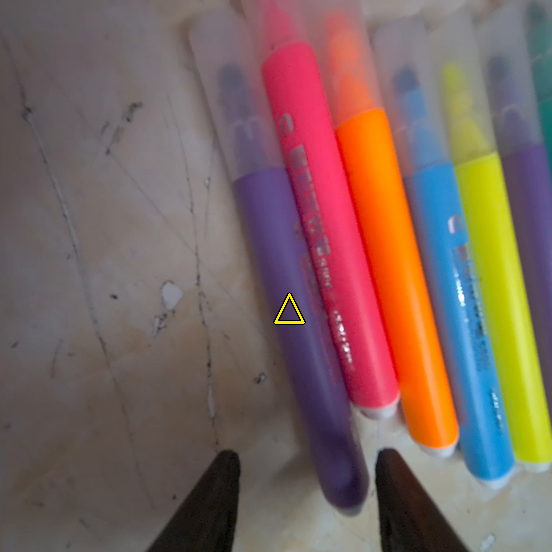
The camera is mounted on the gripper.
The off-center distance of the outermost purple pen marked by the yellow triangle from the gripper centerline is 4 millimeters left.
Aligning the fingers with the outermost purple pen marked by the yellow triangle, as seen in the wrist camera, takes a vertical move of 42 millimeters up.
